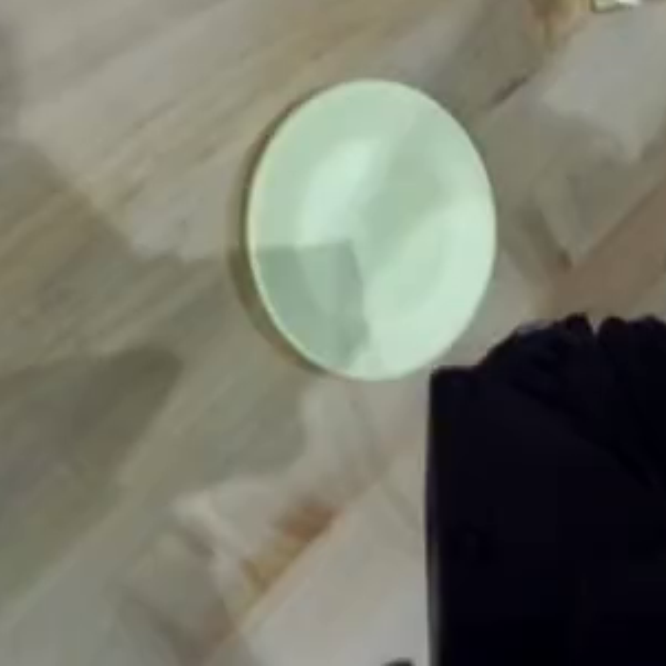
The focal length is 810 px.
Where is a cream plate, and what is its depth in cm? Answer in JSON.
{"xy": [368, 222], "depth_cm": 31.4}
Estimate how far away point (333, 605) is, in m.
0.318
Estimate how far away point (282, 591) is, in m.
0.304
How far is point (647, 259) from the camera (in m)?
0.425
